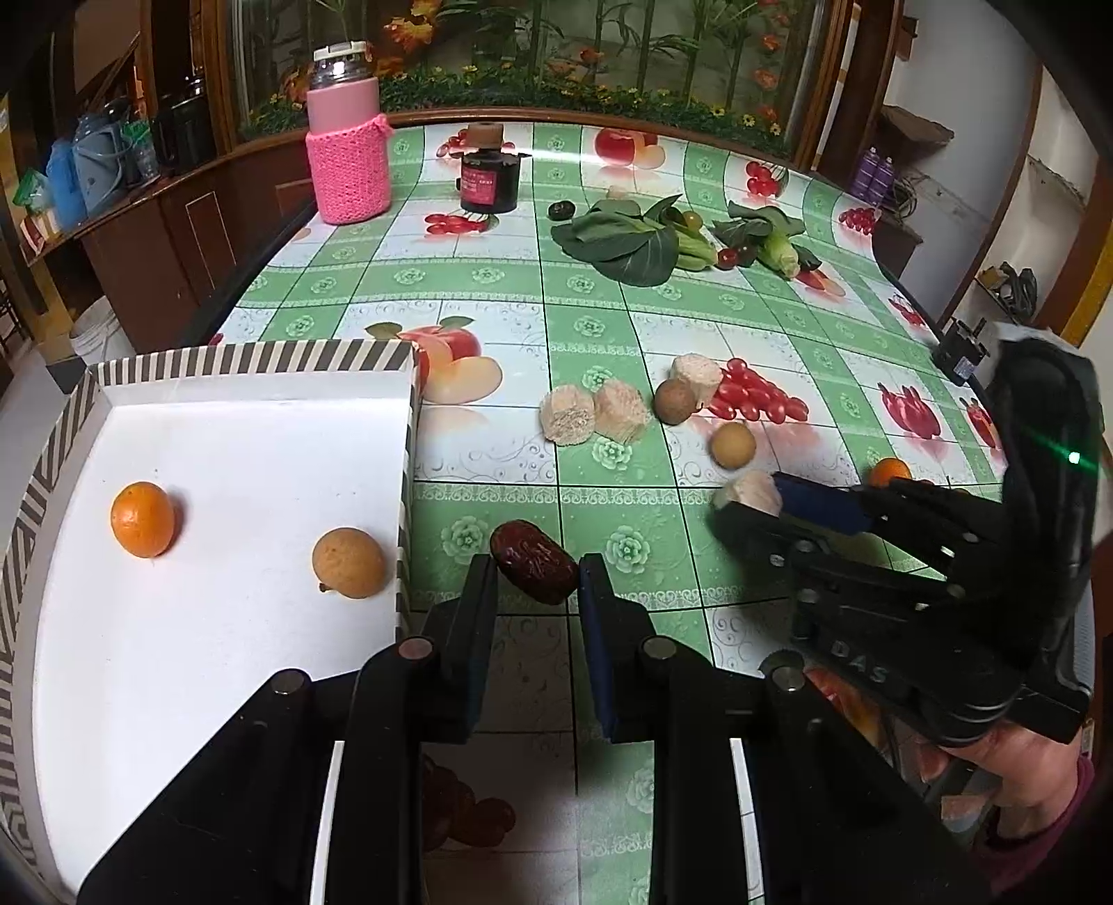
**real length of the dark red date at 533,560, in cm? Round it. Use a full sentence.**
The physical length of the dark red date at 533,560 comes to roughly 3 cm.

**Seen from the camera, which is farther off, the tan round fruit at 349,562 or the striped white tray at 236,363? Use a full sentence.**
Given the tan round fruit at 349,562 and the striped white tray at 236,363, the farther one from the lens is the striped white tray.

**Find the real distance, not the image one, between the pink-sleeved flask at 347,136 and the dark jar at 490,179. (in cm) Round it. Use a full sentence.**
The distance separating the pink-sleeved flask at 347,136 and the dark jar at 490,179 is roughly 14 cm.

